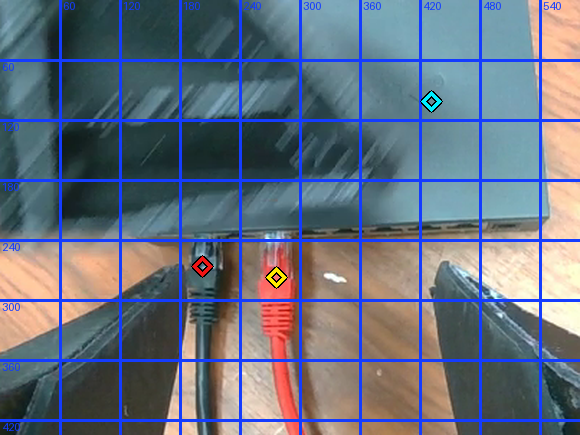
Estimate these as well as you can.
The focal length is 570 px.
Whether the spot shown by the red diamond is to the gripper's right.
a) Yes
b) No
b
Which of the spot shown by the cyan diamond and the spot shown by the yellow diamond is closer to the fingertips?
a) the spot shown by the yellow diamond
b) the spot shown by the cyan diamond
a
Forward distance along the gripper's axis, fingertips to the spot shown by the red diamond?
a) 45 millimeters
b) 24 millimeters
a
